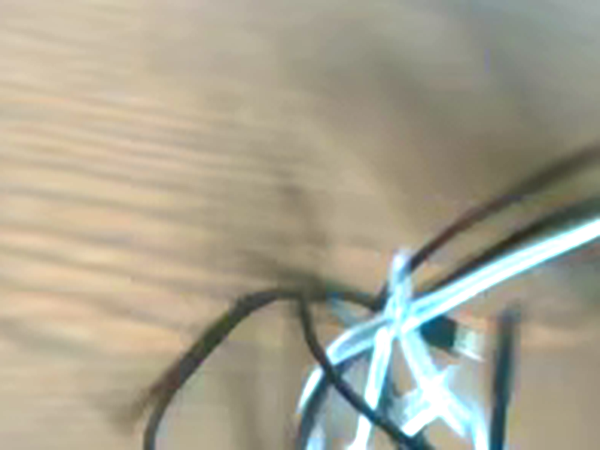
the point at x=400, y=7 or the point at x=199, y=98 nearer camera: the point at x=199, y=98
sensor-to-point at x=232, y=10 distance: 47.6 cm
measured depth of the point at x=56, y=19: 41.2 cm
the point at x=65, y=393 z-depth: 37.0 cm
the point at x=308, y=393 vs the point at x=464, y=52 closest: the point at x=308, y=393
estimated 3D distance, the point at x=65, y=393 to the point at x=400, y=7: 29.4 cm
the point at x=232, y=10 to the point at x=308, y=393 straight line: 18.4 cm
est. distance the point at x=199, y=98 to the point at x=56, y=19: 7.5 cm
